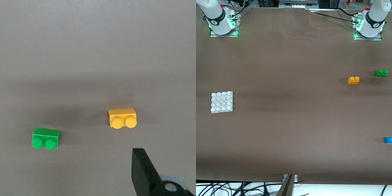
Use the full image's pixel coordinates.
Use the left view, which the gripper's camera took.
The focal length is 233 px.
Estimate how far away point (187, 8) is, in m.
0.54
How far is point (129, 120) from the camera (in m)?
0.54
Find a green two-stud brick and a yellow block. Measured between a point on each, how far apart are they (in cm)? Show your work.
Green two-stud brick: at (46, 138), depth ~ 55.4 cm
Yellow block: at (122, 118), depth ~ 54.4 cm
Offset in the image plane ~ 18.7 cm
Depth offset = 55.4 - 54.4 = 1.0 cm
Distance = sqrt(offset in the image plane**2 + depth offset**2) = sqrt(18.7**2 + 1.0**2) = 18.7 cm
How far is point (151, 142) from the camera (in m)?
0.59
